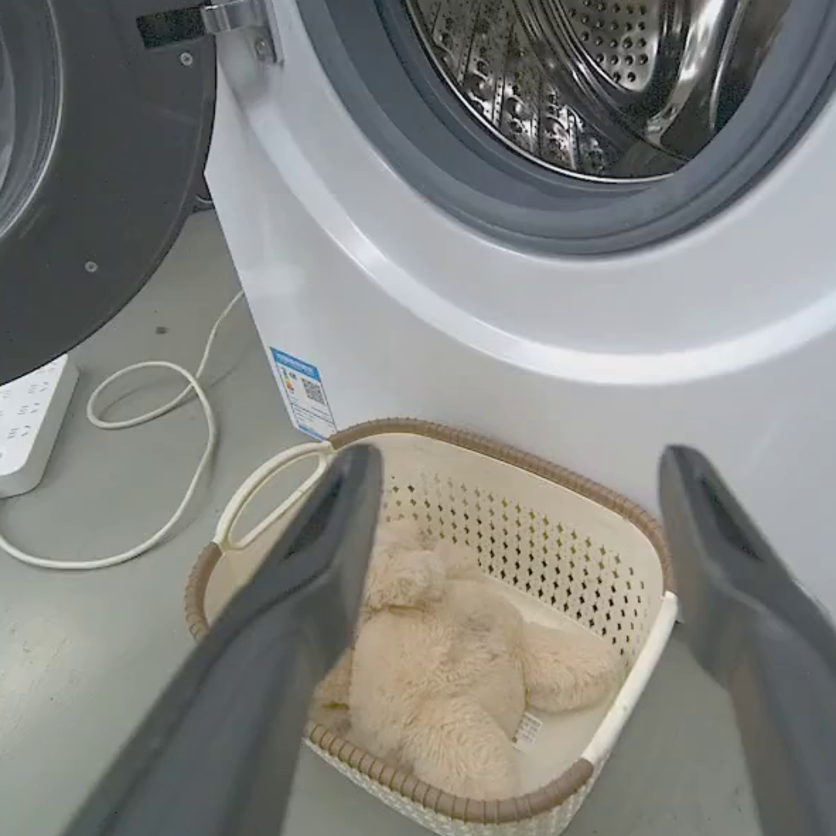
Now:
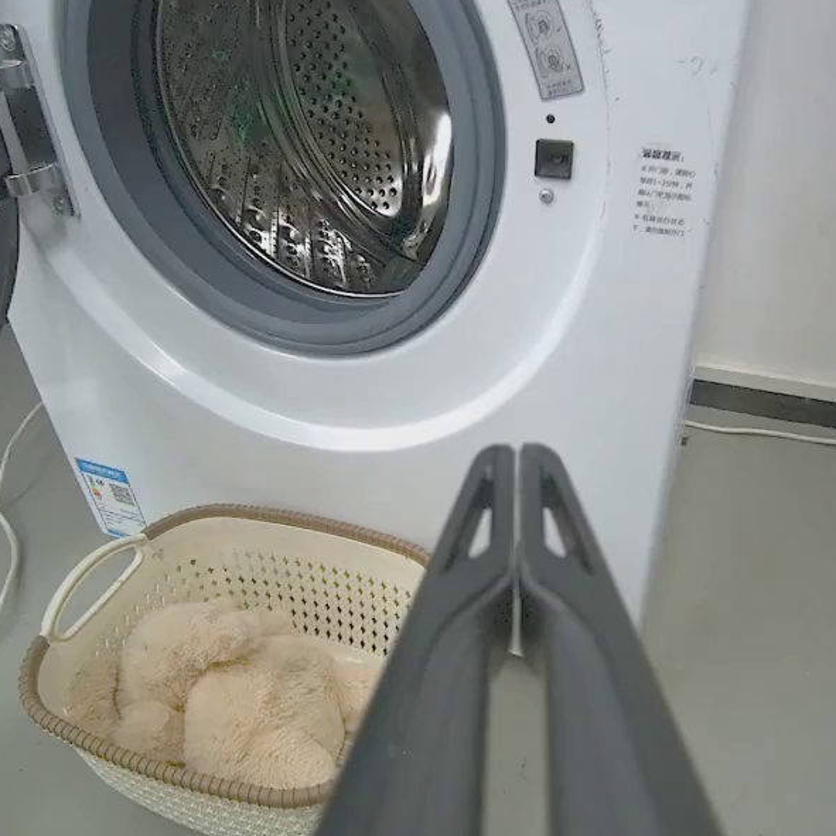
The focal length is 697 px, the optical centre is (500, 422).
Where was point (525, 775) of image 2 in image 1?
[735, 805]
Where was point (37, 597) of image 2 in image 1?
[224, 489]
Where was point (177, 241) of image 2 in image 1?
[391, 95]
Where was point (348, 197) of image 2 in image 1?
[587, 66]
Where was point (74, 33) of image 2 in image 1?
out of view
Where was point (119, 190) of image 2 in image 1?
[328, 26]
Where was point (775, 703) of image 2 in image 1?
out of view
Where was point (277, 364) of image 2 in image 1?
[495, 260]
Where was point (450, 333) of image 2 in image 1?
[739, 233]
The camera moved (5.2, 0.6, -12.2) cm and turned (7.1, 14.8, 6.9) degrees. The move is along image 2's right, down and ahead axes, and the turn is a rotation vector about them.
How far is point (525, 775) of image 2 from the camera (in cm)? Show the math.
Match in image 1: (735, 805)
Lens distortion: small
With the camera's turn undone = (735, 805) rotated by (-7.1, -14.8, -6.9) degrees = (606, 876)
Shift in y = 876 − 775 = 101 px
Pixels from centre = 876 − 422 = 454 px
Depth = (focal length × move down − pixels from centre × move ahead) ÷ shift = (697 × 0.6 − 454 × (-12.2)) ÷ 101 = (418.2 − (-5538.8)) ÷ 101 = 5957 ÷ 101 = 59.0 cm
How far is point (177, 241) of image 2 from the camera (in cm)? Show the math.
Match in image 1: (391, 95)
Lens distortion: small
With the camera's turn undone = (391, 95) rotated by (-7.1, -14.8, -6.9) degrees = (169, 200)
Shift in y = 200 − 241 = -41 px
Pixels from centre = 200 − 422 = -222 px
Depth = (focal length × move down − pixels from centre × move ahead) ÷ shift = (697 × 0.6 − (-222) × (-12.2)) ÷ (-41) = (418.2 − 2708.4) ÷ (-41) = -2290.2 ÷ (-41) = 55.9 cm
